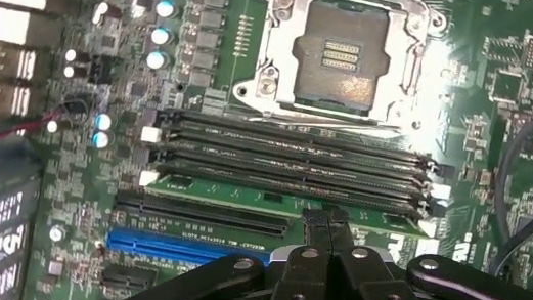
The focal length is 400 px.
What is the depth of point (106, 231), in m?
0.215
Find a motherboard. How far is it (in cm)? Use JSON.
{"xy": [268, 42], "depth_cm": 21.0}
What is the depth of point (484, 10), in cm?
21.6
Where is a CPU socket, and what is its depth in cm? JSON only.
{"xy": [342, 51], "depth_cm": 21.1}
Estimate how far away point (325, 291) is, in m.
0.091
